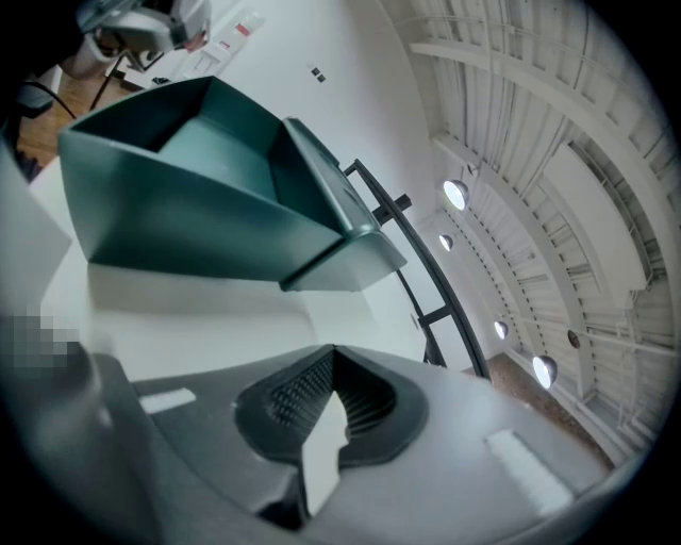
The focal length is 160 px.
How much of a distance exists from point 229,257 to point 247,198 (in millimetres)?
46

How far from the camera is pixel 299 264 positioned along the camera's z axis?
0.127 metres

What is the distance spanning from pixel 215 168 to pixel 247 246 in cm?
18.7

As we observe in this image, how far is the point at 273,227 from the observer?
8.2 centimetres

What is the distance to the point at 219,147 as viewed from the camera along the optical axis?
17.5cm

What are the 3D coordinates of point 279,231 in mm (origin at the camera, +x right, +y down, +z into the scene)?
(-35, -21, 86)

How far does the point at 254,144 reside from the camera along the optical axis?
8.57 inches

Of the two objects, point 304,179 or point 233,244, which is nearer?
point 233,244

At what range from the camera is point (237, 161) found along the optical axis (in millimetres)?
195

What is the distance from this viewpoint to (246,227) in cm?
7.3

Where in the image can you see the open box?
[193, 203]

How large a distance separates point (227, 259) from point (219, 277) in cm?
2.8

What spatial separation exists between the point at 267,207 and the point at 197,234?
0.038 meters

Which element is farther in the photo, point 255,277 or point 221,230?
point 255,277

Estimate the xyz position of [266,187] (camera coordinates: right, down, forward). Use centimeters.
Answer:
(-11.4, -12.5, 21.7)

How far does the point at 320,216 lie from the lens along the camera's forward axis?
0.422 ft

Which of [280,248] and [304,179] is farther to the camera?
[304,179]

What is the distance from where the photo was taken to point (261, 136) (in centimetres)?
21.1
